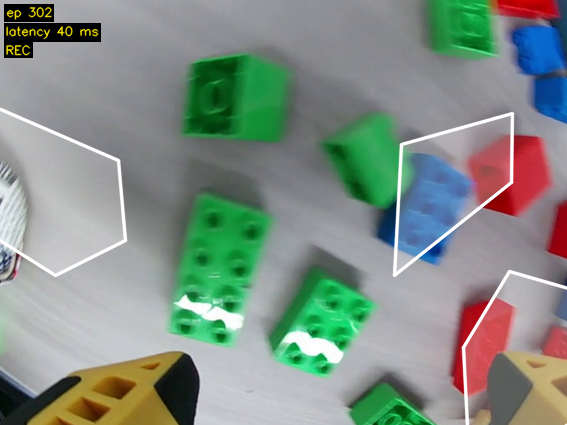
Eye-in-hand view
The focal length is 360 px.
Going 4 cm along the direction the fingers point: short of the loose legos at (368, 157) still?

Yes

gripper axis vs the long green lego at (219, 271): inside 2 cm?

No

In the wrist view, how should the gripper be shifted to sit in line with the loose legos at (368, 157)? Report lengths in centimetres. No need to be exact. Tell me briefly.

Approximately 1 cm to the right and 4 cm up.

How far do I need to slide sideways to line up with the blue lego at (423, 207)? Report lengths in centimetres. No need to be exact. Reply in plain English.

4 cm to the right to line up with the blue lego at (423, 207).

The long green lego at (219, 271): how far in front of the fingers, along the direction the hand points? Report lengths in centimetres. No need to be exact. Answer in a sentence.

The long green lego at (219, 271) is 5 cm ahead.

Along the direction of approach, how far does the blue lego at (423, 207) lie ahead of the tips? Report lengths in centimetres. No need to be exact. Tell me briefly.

Roughly 9 cm ahead of the tips.

